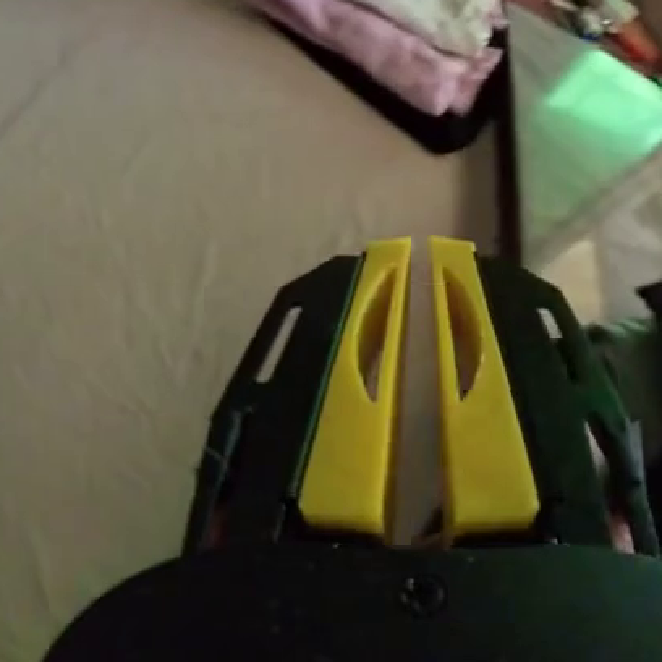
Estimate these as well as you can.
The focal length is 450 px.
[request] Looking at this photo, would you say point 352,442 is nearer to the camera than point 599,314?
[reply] Yes.
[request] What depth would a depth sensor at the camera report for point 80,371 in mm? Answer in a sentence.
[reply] Its depth is about 332 mm.
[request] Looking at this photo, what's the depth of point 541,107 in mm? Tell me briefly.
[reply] About 481 mm.
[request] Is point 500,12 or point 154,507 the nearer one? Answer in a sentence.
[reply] Point 154,507 sits closer.
